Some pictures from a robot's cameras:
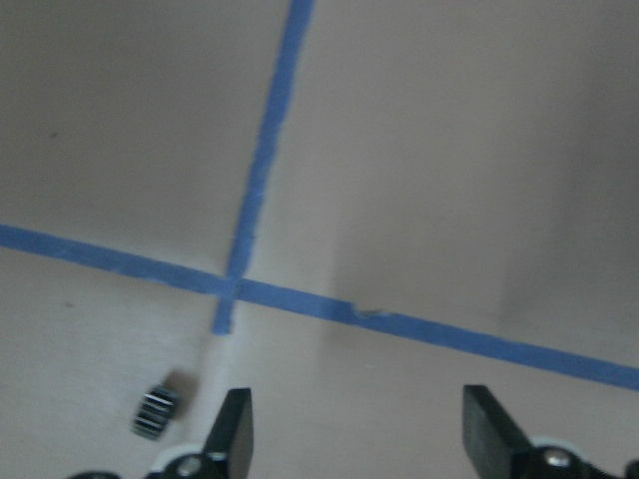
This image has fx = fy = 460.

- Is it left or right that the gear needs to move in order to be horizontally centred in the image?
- Right
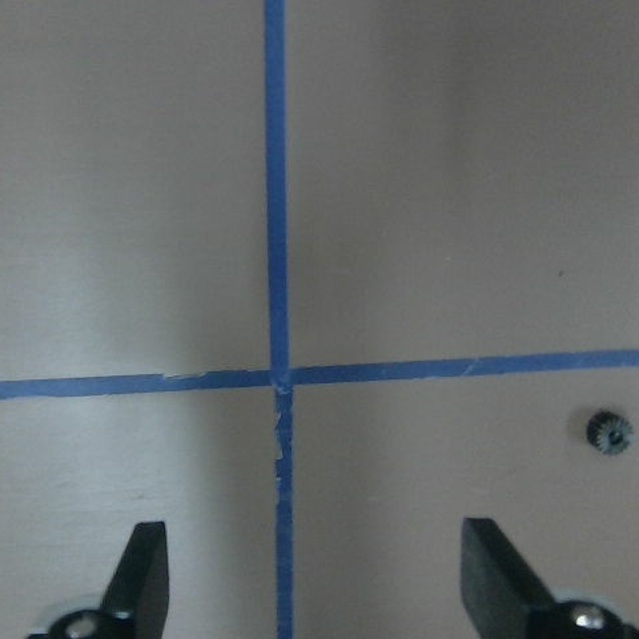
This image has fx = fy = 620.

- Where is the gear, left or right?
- Right
